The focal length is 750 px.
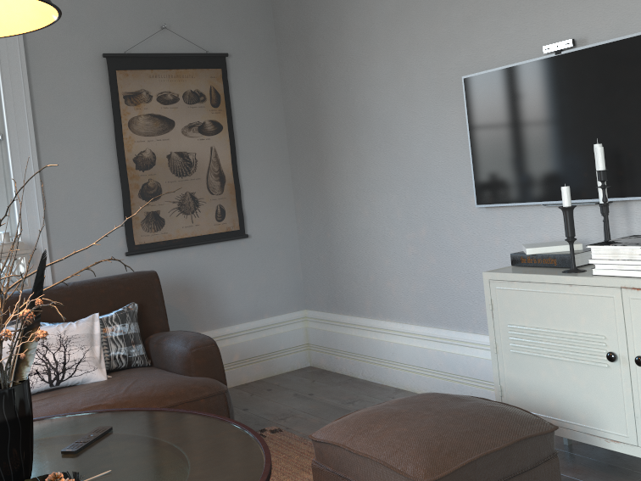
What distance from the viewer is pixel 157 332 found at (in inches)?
143

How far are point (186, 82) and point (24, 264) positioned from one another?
142 centimetres

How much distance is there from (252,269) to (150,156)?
0.96m

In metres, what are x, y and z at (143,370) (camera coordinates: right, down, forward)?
(-0.77, 0.57, 3.28)

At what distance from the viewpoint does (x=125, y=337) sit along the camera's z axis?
3350 mm

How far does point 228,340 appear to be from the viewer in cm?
454

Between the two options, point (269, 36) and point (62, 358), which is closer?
point (62, 358)

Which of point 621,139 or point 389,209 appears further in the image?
point 389,209

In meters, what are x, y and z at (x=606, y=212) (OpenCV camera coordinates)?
(0.98, -0.10, 2.65)

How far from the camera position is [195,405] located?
3.00m

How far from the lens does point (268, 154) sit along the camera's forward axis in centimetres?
473

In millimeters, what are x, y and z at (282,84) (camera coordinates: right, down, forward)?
(-241, -998, 4762)

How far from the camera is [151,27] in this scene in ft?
14.0

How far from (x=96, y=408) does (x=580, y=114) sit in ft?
7.19

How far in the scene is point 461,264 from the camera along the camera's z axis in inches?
146

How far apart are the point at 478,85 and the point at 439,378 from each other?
1.49 metres

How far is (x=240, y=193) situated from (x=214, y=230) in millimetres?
287

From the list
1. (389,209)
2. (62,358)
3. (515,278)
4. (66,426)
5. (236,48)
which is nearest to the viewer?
(66,426)

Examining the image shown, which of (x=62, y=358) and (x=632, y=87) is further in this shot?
(x=62, y=358)

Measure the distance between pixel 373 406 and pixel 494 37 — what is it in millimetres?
1780

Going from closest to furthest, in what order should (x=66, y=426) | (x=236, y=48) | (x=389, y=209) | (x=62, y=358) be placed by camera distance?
1. (x=66, y=426)
2. (x=62, y=358)
3. (x=389, y=209)
4. (x=236, y=48)

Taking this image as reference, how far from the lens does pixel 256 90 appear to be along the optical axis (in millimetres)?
4678

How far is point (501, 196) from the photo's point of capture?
134 inches
